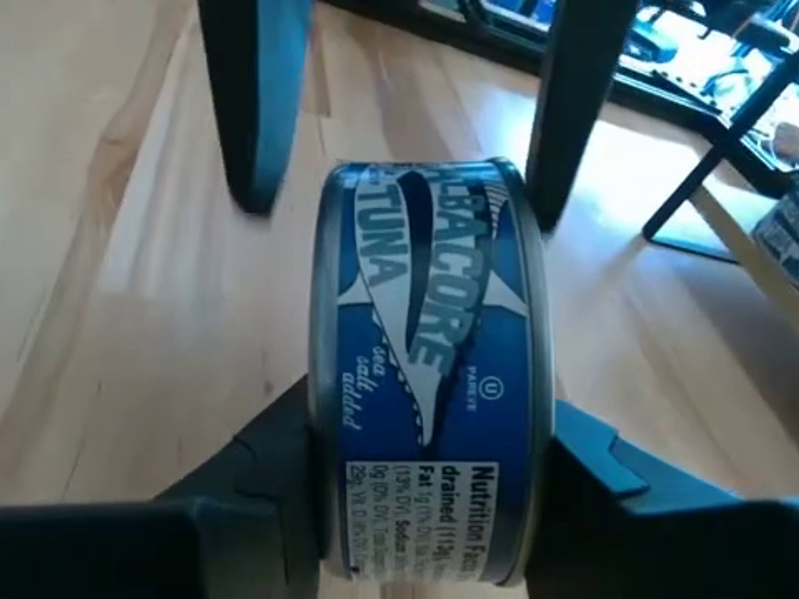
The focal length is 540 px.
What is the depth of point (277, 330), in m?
0.185
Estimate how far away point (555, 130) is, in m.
0.084
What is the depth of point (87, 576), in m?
0.036
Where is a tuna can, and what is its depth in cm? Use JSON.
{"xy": [431, 441], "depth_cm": 7.5}
